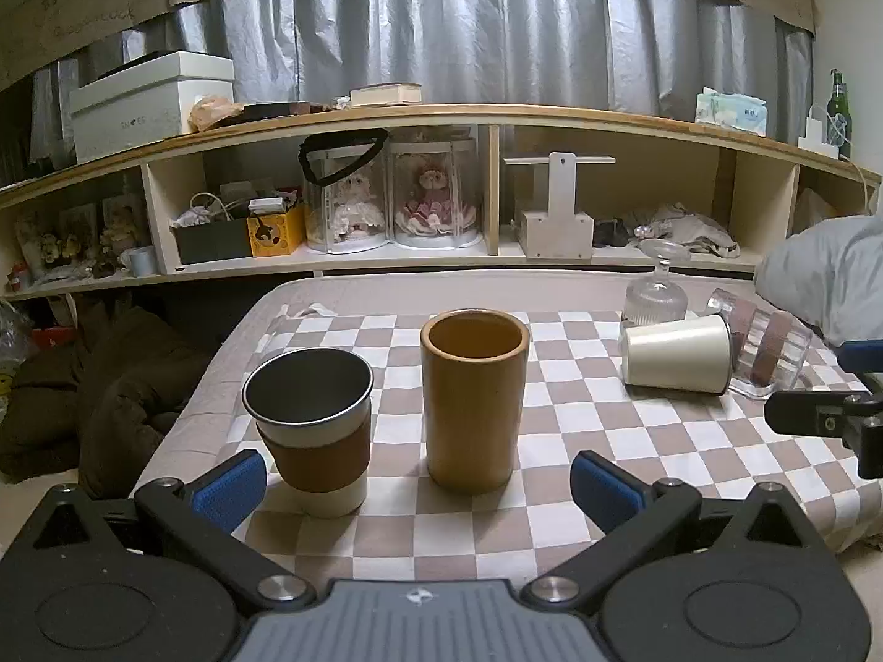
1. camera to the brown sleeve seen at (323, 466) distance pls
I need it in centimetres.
28.1
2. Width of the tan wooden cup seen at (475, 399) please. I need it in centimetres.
6.7
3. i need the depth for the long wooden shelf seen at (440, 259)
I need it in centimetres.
86.4
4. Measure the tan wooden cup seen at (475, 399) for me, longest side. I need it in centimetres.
13.6
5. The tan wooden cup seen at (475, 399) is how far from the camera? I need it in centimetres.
28.7
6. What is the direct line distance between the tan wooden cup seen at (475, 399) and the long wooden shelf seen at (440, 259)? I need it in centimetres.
61.0
